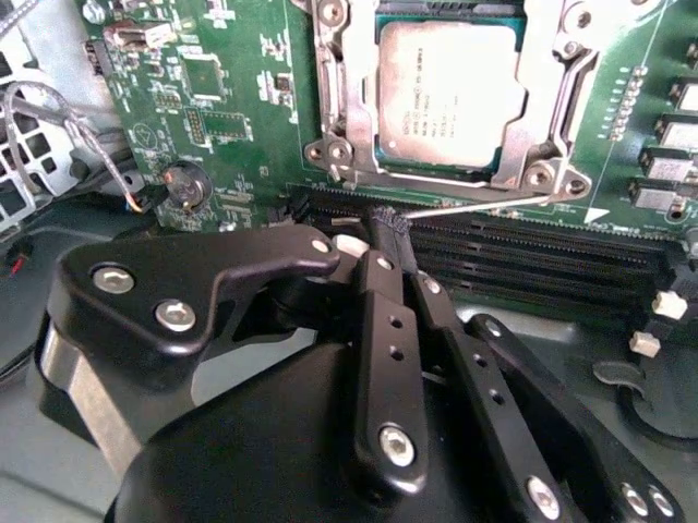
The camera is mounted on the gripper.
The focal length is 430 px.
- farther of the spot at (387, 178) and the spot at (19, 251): The spot at (19, 251).
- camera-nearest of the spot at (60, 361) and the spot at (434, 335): The spot at (60, 361).
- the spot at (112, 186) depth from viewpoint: 249 millimetres.
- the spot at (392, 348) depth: 84 millimetres.
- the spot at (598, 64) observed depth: 117 millimetres.
